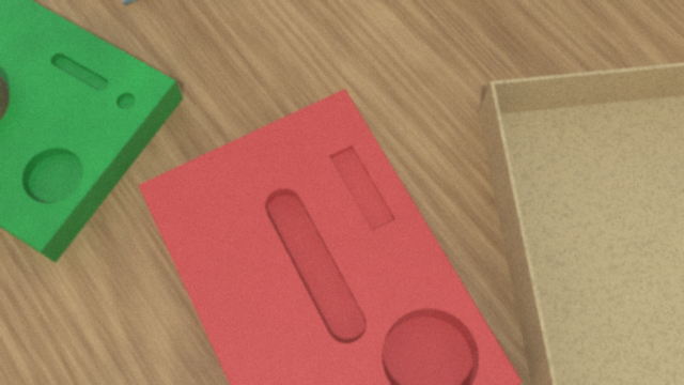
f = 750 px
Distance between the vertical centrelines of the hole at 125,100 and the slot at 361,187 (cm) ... 13
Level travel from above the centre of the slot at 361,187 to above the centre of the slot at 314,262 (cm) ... 4
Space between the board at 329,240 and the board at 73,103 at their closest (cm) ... 2
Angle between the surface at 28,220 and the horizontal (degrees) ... 0
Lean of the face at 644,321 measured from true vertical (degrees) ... 90
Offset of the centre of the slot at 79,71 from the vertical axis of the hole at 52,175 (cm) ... 6
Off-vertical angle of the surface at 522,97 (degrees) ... 0
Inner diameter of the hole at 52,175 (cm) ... 3
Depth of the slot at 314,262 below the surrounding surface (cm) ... 1
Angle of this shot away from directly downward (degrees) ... 22
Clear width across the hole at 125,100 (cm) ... 1
